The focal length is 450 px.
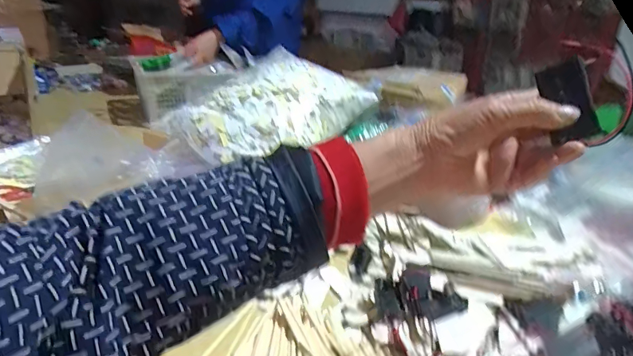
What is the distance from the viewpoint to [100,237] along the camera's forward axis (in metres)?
0.255

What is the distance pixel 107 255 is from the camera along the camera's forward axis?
25.2 cm

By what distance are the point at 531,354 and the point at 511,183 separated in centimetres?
18.9

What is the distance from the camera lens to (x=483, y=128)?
1.044ft

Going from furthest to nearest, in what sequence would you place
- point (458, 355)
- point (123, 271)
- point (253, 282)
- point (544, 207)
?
1. point (544, 207)
2. point (458, 355)
3. point (253, 282)
4. point (123, 271)

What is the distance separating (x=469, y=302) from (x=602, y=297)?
17.3cm

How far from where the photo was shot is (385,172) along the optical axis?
332 millimetres

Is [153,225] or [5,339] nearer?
[5,339]

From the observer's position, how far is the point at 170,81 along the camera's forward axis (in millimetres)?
1177

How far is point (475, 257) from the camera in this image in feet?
2.034

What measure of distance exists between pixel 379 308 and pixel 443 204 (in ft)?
1.159

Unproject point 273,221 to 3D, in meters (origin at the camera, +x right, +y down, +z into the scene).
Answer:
(-0.028, 0.028, 0.289)

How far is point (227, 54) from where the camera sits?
4.724 feet

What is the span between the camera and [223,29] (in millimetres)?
1298

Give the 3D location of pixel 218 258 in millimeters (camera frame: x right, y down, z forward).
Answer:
(-60, 49, 271)

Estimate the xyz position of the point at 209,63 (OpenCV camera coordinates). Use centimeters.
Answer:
(-32.5, -34.6, 135.5)

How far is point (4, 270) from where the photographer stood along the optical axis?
0.216m

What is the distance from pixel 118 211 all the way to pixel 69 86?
1.514 m

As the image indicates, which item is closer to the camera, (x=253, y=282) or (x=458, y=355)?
(x=253, y=282)

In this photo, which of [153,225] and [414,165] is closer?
[153,225]

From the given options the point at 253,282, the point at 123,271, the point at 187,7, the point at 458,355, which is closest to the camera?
the point at 123,271

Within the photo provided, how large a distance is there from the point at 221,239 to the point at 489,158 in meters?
0.222

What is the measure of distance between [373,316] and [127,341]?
32.0 centimetres
